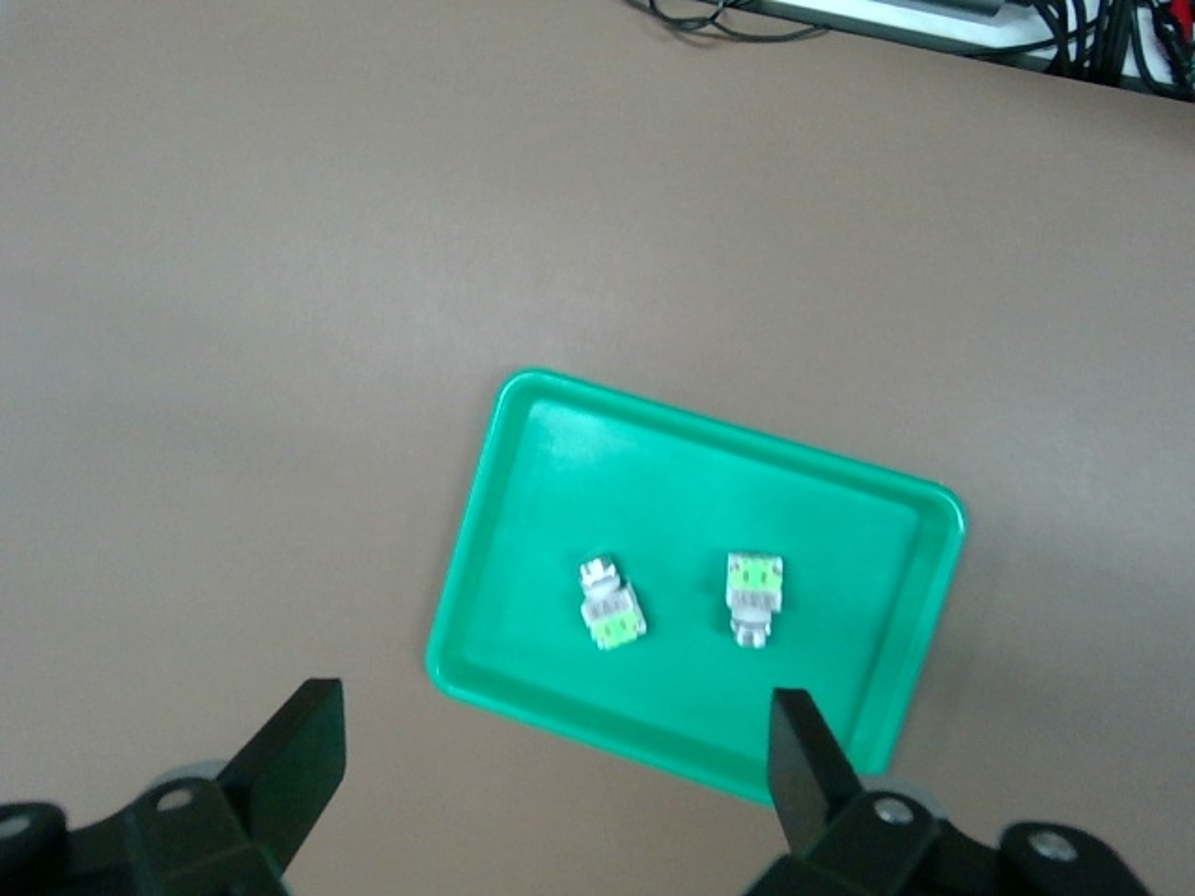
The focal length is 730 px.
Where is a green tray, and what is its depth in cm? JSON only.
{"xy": [590, 471], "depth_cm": 53.6}
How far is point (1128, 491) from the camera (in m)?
0.495
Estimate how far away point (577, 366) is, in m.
0.534
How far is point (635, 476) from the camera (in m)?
0.533
